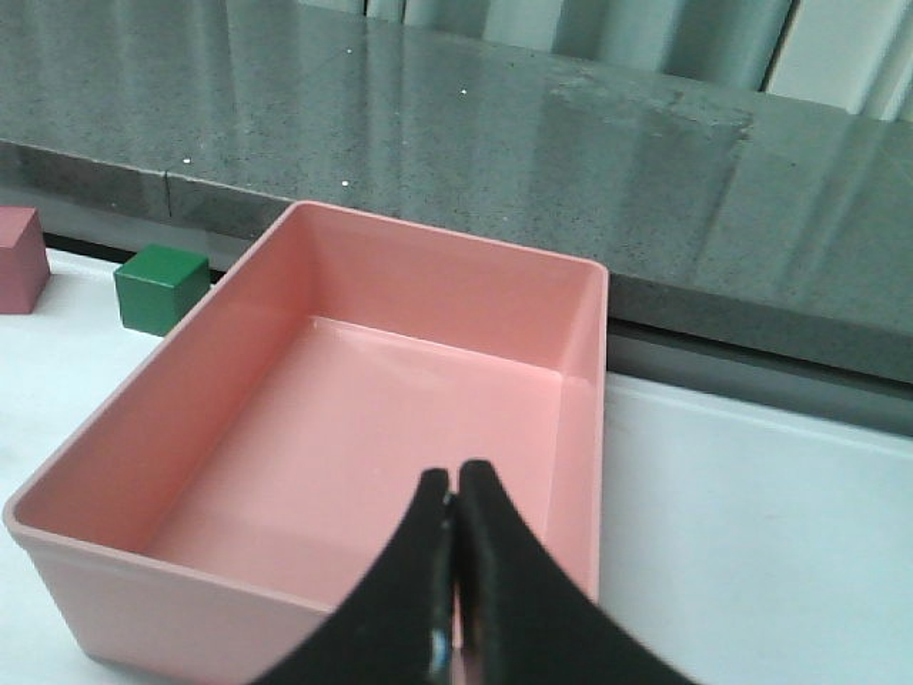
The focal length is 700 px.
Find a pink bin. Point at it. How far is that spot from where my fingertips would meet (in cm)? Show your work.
Where the fingertips would meet: pixel (469, 518), depth ~ 11.7 cm
Pink bin: pixel (368, 350), depth ~ 55.5 cm
Forward = object depth - fingertip depth = 55.5 - 11.7 = 43.8 cm
Right of the fingertips ~ -6.9 cm
Down from the fingertips ~ -1.3 cm
Distance = sqrt(forward**2 + right**2 + down**2) = sqrt(43.8**2 + (-6.9)**2 + (-1.3)**2) = 44.4 cm
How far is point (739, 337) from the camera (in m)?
0.537
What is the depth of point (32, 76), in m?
0.676
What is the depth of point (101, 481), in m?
0.338
